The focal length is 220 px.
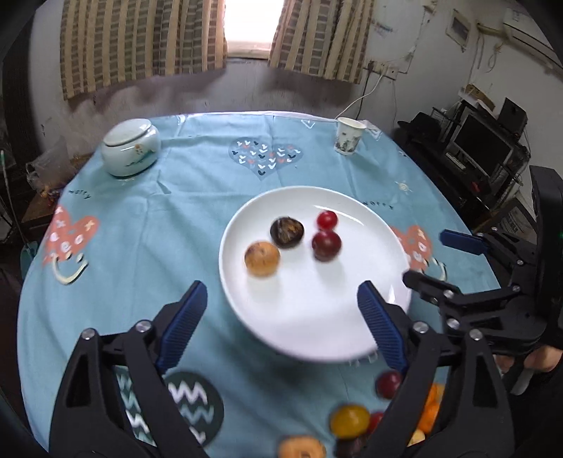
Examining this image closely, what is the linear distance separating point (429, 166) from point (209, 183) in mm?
1136

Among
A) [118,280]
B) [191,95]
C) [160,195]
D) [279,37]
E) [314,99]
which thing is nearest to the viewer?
[118,280]

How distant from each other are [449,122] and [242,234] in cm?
155.3

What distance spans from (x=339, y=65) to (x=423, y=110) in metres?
0.766

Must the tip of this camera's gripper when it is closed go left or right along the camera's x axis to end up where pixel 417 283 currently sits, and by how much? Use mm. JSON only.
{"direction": "right", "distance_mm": 109}

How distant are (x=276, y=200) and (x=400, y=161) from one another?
41.2 cm

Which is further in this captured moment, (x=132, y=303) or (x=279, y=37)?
(x=279, y=37)

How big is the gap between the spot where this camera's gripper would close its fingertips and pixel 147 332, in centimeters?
8.4

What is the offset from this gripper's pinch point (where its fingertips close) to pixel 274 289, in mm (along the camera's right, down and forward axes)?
(-7, 43, 121)

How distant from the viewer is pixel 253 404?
0.160 meters

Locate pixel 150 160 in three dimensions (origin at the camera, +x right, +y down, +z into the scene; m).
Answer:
(-0.262, -0.126, 0.362)

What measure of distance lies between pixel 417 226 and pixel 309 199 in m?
0.232

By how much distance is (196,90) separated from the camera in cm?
84.6

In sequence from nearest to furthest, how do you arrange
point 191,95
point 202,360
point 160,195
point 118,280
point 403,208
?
1. point 202,360
2. point 118,280
3. point 160,195
4. point 403,208
5. point 191,95

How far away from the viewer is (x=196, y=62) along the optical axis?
660 millimetres

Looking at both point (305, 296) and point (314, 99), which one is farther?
point (314, 99)

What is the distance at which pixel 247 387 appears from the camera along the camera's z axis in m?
0.172

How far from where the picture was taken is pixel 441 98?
0.988 meters

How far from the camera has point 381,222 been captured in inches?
12.37

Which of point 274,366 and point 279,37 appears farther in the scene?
point 279,37

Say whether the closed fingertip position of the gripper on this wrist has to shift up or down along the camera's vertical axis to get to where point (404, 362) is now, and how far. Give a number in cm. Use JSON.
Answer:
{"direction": "down", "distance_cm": 1.8}

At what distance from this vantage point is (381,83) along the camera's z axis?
96.3 centimetres

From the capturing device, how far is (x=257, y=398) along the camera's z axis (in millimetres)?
166

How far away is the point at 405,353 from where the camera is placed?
63 millimetres

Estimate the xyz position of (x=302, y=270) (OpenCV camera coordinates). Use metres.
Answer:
(0.028, 0.060, 0.274)

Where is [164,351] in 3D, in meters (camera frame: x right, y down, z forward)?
(-0.044, 0.049, 0.063)

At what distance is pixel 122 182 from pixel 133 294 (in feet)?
0.797
